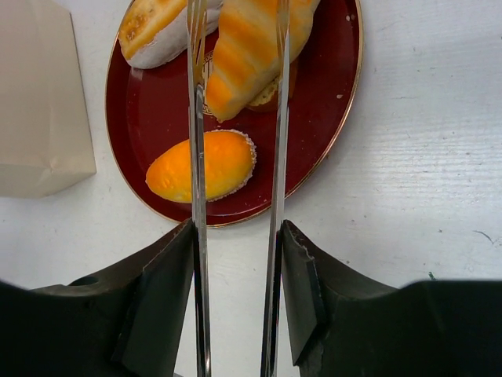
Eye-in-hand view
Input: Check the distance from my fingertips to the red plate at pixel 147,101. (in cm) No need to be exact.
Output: around 28 centimeters
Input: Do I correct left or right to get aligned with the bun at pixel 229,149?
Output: left
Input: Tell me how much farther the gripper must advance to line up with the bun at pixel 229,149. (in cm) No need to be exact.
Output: around 10 centimeters
